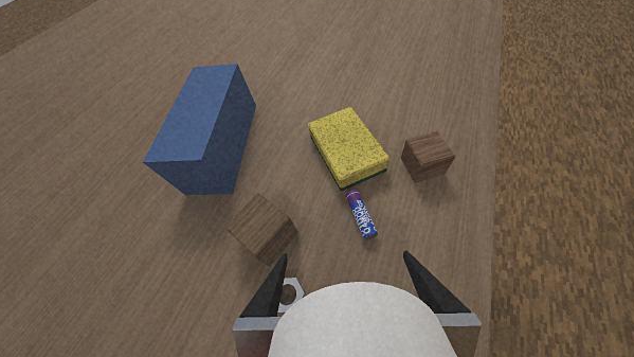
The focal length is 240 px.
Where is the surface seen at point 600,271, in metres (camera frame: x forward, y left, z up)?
(0.703, -0.885, -0.289)

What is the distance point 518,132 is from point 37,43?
5.222 ft

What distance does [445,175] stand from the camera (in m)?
0.253

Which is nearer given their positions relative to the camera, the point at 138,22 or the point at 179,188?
the point at 179,188

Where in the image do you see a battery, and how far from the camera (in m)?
(361, 215), 0.228 m

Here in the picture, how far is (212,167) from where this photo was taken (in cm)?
23.8

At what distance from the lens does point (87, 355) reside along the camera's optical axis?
213 millimetres

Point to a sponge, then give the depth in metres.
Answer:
[348, 148], 0.258 metres

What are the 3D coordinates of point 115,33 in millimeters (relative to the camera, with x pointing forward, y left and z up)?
(545, 448, 325)

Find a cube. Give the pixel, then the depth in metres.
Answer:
(427, 157), 0.227 metres

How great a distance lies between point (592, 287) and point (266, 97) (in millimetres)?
1068

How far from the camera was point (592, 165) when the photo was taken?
34.66 inches

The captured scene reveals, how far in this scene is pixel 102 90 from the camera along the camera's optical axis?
1.406 feet

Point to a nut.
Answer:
(299, 292)

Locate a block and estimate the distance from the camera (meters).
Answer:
[263, 229], 0.205 meters

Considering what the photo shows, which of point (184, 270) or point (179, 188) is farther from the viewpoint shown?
point (179, 188)

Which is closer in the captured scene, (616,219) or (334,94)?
(334,94)

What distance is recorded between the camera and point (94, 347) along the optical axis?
215 millimetres

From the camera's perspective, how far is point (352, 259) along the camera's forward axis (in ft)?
0.728

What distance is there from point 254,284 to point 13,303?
242 millimetres

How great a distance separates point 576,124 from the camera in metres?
0.985

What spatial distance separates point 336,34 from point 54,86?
20.82 inches
